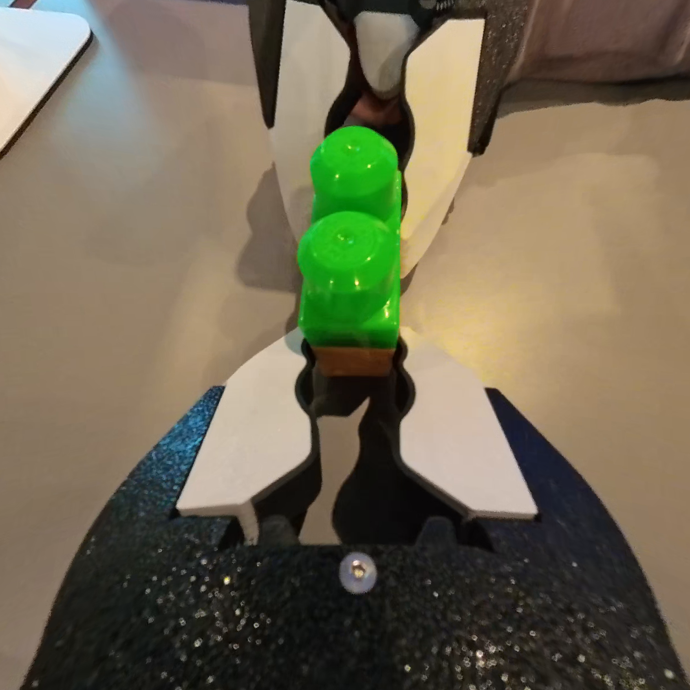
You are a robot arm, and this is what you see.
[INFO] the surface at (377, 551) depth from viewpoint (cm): 5.1
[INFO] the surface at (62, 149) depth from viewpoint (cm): 21.6
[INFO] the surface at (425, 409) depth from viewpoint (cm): 8.5
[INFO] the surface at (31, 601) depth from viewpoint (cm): 12.5
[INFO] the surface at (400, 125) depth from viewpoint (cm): 20.2
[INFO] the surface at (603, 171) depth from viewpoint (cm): 18.4
